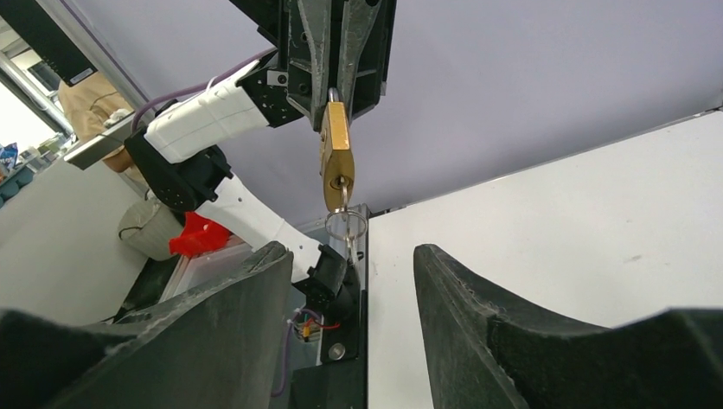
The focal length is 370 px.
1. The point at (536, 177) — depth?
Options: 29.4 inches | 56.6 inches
29.4 inches
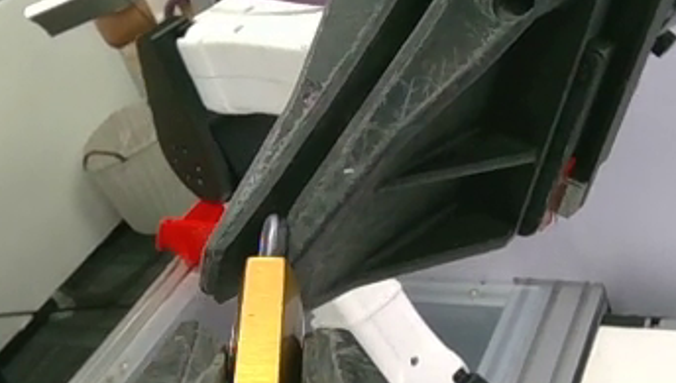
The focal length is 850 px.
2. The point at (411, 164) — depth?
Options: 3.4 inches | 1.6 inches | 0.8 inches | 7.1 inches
7.1 inches
